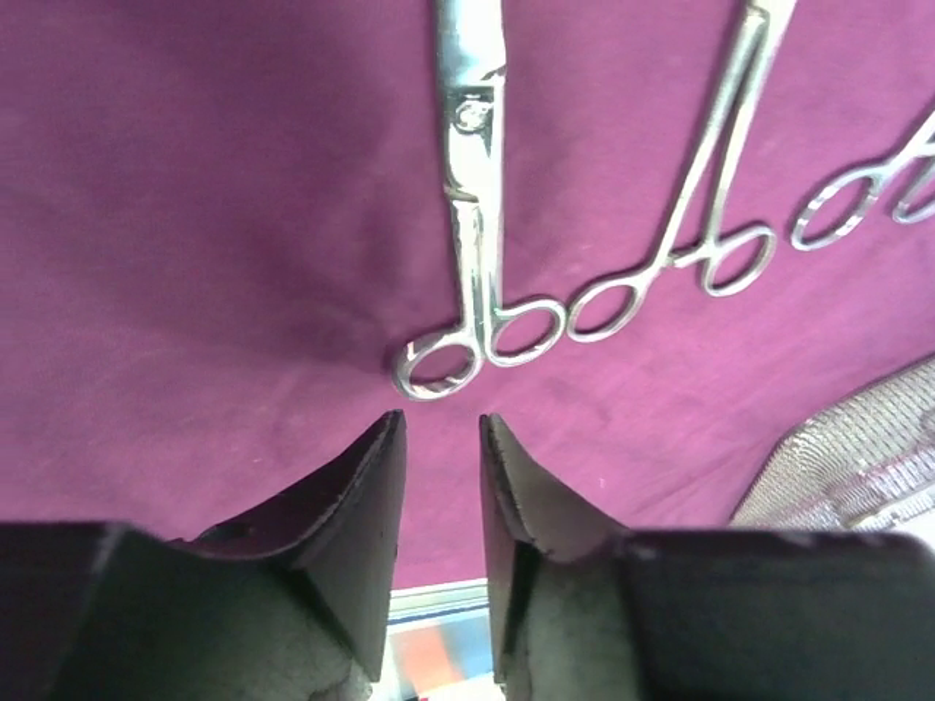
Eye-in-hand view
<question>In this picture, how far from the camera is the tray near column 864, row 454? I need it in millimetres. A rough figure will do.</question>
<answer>Along the camera's viewing axis, the tray near column 864, row 454 is 340 millimeters out.</answer>
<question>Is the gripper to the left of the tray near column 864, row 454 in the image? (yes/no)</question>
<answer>Yes.</answer>
